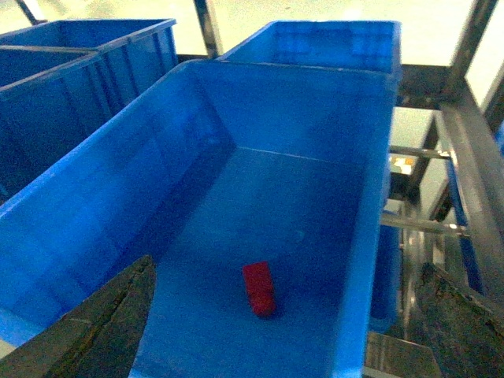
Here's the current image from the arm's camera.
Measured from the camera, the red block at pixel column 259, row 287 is 35.7 centimeters away.
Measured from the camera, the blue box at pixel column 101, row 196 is 38.5 centimeters away.
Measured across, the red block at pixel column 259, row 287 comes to 3.1 centimeters.
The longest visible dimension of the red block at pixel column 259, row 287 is 6.2 centimeters.
